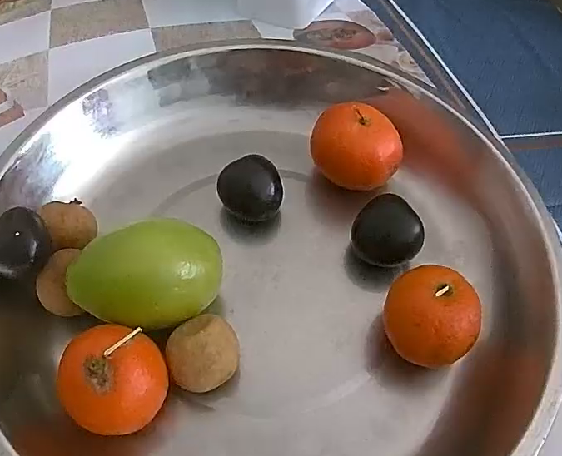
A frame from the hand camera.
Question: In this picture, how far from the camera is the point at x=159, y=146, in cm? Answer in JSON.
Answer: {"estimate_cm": 23.8}

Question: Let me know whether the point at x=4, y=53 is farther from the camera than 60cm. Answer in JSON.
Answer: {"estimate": false}

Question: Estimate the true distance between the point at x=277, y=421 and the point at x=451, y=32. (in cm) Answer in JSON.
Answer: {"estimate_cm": 29.4}

